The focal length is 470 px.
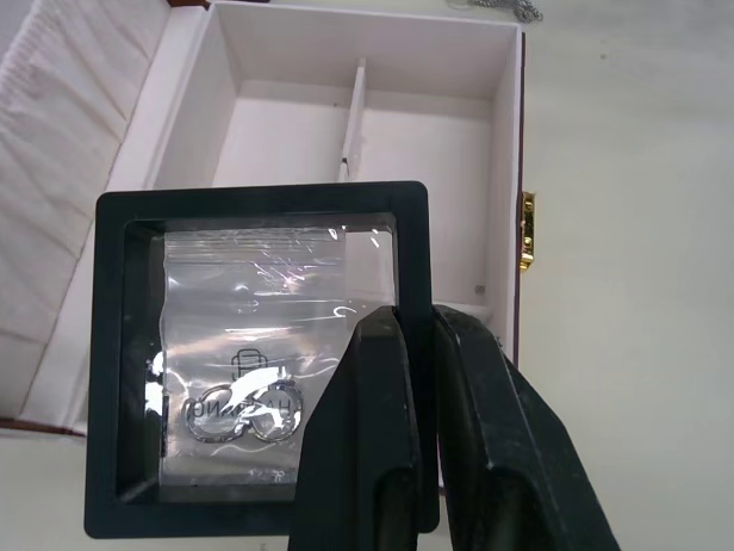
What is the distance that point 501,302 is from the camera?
0.635 feet

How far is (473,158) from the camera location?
10.27 inches

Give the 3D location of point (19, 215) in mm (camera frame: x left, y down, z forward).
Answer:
(137, -24, 186)

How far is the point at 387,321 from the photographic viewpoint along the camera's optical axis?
0.314 ft

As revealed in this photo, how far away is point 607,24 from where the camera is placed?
0.30 m

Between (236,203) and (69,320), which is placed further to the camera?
(69,320)

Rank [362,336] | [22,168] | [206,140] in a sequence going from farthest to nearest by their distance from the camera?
[206,140] → [22,168] → [362,336]

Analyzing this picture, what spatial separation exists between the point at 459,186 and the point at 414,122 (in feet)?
0.16

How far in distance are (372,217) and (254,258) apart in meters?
0.03

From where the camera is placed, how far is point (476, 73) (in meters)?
0.25

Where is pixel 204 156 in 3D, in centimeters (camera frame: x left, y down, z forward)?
(8.7, -6.3, 25.2)

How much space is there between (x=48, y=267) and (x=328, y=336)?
15.9cm

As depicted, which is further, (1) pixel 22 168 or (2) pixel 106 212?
(1) pixel 22 168

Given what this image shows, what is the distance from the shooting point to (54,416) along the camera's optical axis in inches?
7.04

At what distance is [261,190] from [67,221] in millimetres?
150

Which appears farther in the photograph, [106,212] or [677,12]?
[677,12]

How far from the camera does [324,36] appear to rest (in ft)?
0.81

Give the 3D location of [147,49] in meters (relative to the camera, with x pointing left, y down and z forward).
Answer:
(0.114, -0.118, 0.244)

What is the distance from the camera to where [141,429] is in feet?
0.33

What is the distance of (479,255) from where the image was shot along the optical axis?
241 mm

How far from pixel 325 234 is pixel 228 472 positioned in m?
0.05

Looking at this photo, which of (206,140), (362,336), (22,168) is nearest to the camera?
(362,336)

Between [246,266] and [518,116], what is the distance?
156 millimetres
